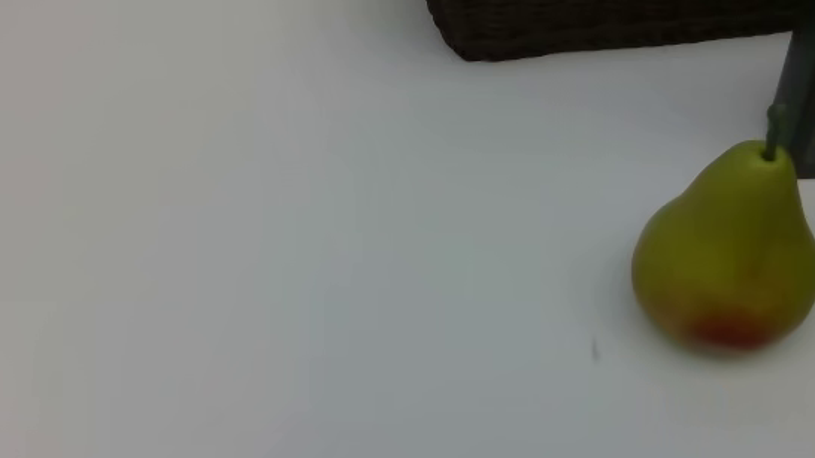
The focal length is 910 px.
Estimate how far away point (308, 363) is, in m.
0.37
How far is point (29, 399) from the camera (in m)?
0.36
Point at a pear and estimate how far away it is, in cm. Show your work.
Location: (729, 269)
Opposite edges: (633, 280), (809, 228)
Apparent size = √((809 - 633)² + (280 - 228)²) = 184 px
True size ≈ 6.7 cm
Distance from the camera = focal length × true size / apparent size = 910 × 6.7 / 184 = 33.1 cm
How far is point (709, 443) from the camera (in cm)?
34.5
